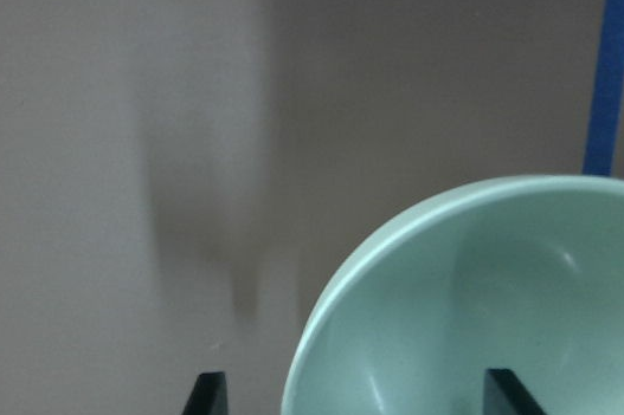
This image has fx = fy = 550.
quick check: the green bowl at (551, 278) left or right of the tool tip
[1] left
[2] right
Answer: [2] right
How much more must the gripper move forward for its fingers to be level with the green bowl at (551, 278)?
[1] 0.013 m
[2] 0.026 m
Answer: [2] 0.026 m
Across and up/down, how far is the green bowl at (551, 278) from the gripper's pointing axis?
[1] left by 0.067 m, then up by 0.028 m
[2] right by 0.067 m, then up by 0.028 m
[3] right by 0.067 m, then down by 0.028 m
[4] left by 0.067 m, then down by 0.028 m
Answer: [2] right by 0.067 m, then up by 0.028 m
